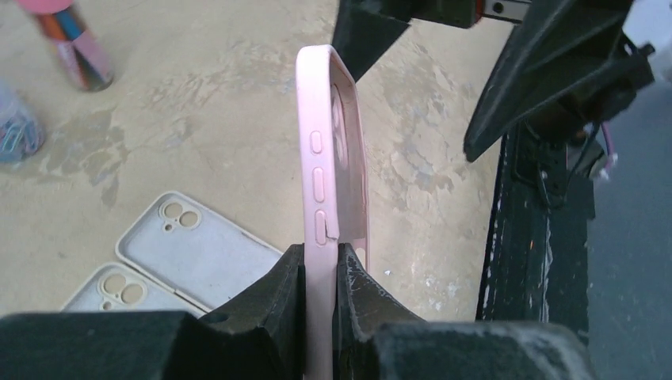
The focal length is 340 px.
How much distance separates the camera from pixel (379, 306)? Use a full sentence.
From where the picture was taken, pixel (379, 306) is about 79 millimeters away.

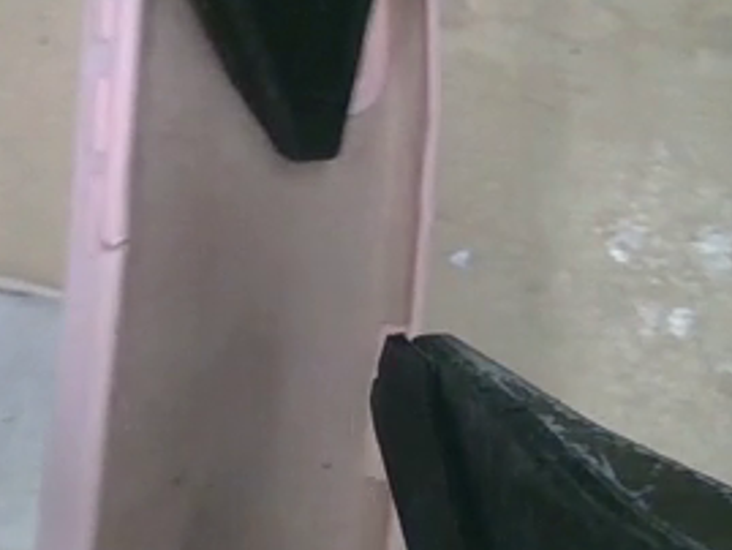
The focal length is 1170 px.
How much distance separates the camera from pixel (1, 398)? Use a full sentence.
From where the picture was taken, pixel (1, 398) is about 304 millimeters away.

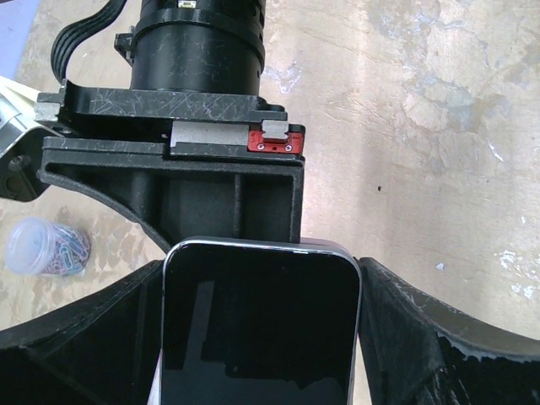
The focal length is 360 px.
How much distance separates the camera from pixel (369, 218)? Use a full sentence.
From where the picture was taken, pixel (369, 218) is about 299 millimeters away.

